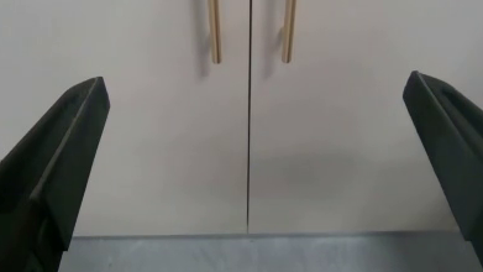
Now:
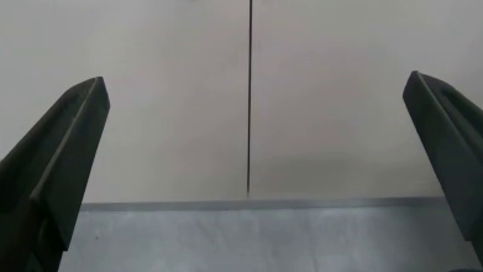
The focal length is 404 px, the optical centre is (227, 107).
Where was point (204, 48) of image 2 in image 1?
[209, 118]
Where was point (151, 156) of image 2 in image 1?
[161, 199]
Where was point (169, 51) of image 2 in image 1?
[180, 119]
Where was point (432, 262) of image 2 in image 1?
out of view
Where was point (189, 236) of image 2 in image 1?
[194, 263]
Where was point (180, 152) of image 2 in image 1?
[188, 196]
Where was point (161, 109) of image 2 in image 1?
[171, 163]
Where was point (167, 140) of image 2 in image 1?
[176, 186]
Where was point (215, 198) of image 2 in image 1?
[218, 232]
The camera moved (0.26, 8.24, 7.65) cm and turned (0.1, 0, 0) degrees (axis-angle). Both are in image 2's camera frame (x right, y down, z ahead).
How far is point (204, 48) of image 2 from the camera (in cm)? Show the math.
Same point in image 1: (209, 118)
Lens distortion: small
Without the rotation = (209, 118) rotated by (-0.1, 0, 0) degrees = (209, 119)
Shift in y = 119 − 48 = 71 px
Pixels from centre = 119 − 107 = 12 px
Depth = (focal length × move down − pixels from centre × move ahead) / shift = (404 × 8.24 − 12 × 7.65) / 71 = (3328.96 − 91.8) / 71 = 3237.16 / 71 = 45.6 cm
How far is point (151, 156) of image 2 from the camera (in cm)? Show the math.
Same point in image 1: (161, 199)
Lens distortion: small
Without the rotation = (161, 199) rotated by (-0.1, 0, 0) degrees = (161, 200)
Shift in y = 200 − 156 = 44 px
Pixels from centre = 200 − 107 = 93 px
Depth = (focal length × move down − pixels from centre × move ahead) / shift = (404 × 8.24 − 93 × 7.65) / 44 = (3328.96 − 711.45) / 44 = 2617.51 / 44 = 59.5 cm
